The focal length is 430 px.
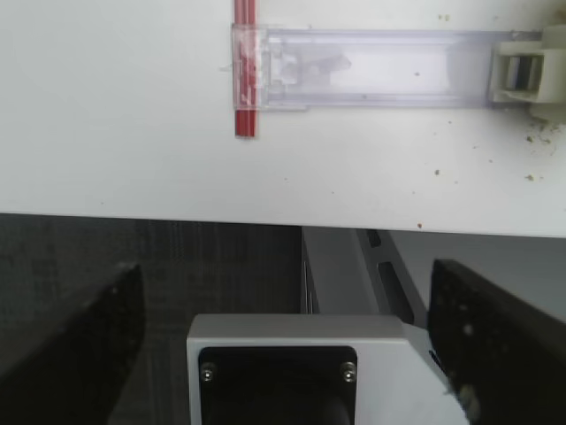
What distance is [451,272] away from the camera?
10.7 centimetres

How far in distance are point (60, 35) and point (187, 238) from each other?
100.8 cm

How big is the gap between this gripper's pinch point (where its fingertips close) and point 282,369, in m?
0.110

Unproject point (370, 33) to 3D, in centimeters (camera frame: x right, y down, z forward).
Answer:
(4.1, -7.5, 20.5)

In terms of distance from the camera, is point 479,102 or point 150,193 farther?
point 150,193

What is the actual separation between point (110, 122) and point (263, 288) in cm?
104.4

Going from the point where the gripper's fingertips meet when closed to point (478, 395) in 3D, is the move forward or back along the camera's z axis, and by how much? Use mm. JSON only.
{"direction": "back", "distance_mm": 27}

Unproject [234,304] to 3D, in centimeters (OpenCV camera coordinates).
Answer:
(-14.2, 32.2, 125.0)

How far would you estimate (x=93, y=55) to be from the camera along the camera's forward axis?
0.214m

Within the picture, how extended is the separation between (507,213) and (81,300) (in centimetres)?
20.9

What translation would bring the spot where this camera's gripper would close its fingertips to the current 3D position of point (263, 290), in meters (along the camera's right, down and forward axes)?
(-0.058, 0.251, 1.104)

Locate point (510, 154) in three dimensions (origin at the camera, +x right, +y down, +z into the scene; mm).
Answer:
(114, -19, 219)

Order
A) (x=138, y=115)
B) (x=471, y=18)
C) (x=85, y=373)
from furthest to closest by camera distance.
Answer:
(x=138, y=115), (x=471, y=18), (x=85, y=373)

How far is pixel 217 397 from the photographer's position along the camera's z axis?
0.225 metres

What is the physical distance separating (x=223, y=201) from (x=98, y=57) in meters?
0.094

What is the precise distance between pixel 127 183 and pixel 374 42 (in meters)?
0.145

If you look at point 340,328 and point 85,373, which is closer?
point 85,373

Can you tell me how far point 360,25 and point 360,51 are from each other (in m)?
0.012

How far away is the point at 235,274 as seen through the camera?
47.78 inches

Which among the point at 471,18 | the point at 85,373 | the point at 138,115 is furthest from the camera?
the point at 138,115

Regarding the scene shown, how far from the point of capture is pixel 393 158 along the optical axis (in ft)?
0.729

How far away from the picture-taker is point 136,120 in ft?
0.731

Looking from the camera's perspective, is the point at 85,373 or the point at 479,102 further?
the point at 479,102

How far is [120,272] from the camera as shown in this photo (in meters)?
0.109

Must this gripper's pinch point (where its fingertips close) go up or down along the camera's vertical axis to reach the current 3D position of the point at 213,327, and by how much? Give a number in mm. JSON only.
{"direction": "down", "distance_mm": 44}

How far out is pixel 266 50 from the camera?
0.685 ft

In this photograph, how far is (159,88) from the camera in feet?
0.713
